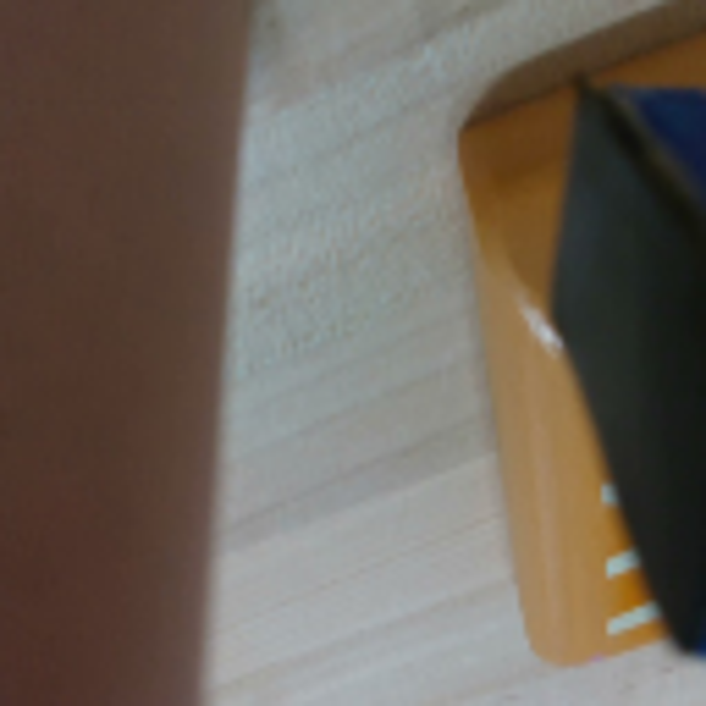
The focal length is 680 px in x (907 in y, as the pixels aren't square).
**Question:** distance from camera to point <261, 559>? [centimeters] Leave out the unit.
**Answer:** 16.0

**Question:** Assess if point <361, 24> is at a larger distance from the camera than point <317, 543>.
**Answer:** No

**Question:** What's the camera depth reading for point <559, 366>? [centimeters] Leave out the unit.
**Answer:** 10.3

**Question:** i need the depth for point <416, 57>
[centimeters] Leave out the unit.
**Answer:** 10.6

